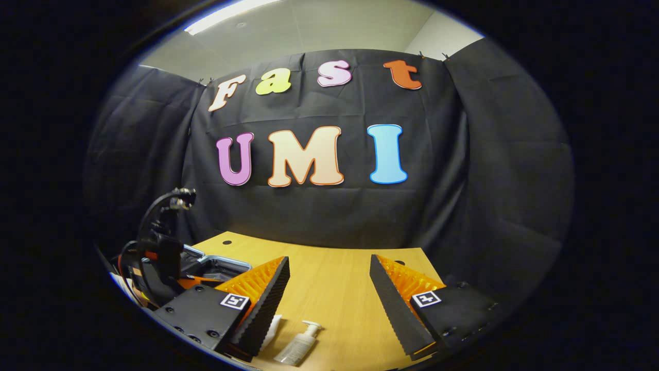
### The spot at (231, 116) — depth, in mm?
832 mm

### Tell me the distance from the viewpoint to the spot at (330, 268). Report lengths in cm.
58.6 cm

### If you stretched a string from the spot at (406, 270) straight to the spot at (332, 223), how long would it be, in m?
0.684 m

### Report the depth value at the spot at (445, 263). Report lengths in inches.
27.4 in

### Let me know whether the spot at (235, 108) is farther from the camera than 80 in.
no

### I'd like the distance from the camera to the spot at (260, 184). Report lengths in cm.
83.0 cm

